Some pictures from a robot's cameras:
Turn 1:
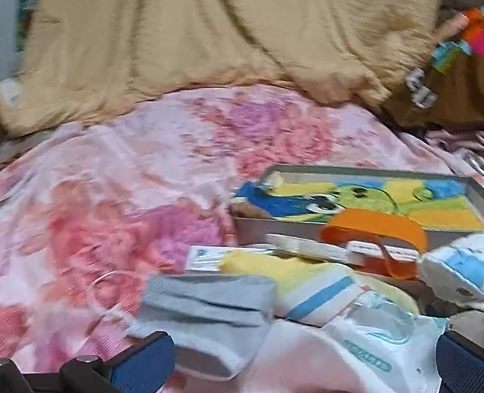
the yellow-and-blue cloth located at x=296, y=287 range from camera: 0.306 m
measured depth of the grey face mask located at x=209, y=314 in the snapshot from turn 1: 0.247 m
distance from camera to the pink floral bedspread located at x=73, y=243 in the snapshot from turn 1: 0.349 m
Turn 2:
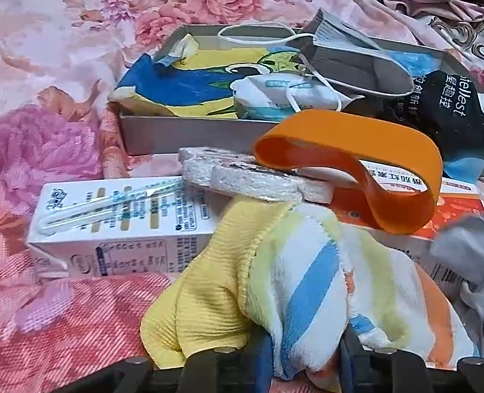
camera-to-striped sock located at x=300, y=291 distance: 0.127 m
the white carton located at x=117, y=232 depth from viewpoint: 0.197 m
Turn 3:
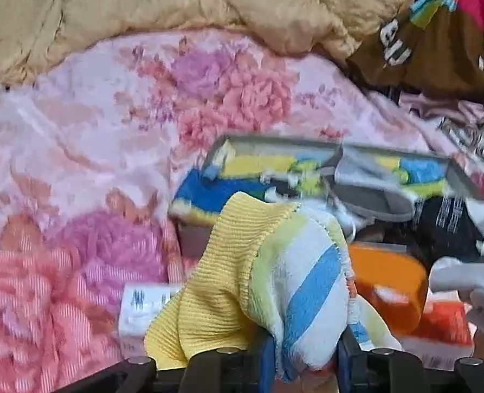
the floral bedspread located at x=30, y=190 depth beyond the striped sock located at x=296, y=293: 0.249 m
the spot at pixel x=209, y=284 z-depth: 0.141 m
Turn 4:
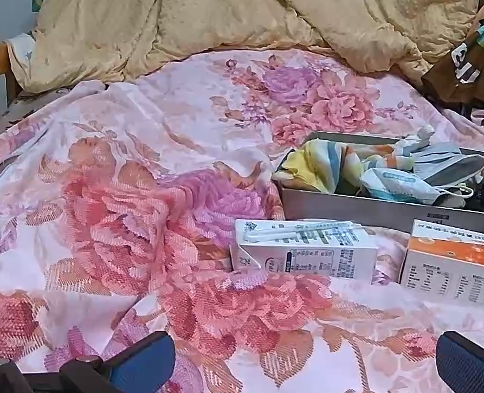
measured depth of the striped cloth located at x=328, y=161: 0.420 m
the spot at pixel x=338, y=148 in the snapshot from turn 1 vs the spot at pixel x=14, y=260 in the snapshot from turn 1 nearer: the spot at pixel x=14, y=260 in the snapshot from turn 1
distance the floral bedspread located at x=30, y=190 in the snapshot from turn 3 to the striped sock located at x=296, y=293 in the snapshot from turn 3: 0.344 m
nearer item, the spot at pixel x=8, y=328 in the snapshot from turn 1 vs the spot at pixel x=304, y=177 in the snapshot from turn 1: the spot at pixel x=8, y=328 in the snapshot from turn 1
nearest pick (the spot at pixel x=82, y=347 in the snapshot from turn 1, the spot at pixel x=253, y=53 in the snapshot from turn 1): the spot at pixel x=82, y=347 in the snapshot from turn 1
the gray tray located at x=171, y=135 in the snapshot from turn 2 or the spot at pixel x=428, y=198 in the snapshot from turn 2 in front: the spot at pixel x=428, y=198 in the snapshot from turn 2
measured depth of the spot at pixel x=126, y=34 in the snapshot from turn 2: 0.515 m
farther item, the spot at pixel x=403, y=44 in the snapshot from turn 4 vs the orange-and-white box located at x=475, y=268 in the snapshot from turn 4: the spot at pixel x=403, y=44 in the snapshot from turn 4
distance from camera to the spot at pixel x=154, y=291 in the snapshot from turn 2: 0.184 m
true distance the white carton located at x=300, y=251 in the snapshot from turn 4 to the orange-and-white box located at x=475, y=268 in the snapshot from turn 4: 0.140 m
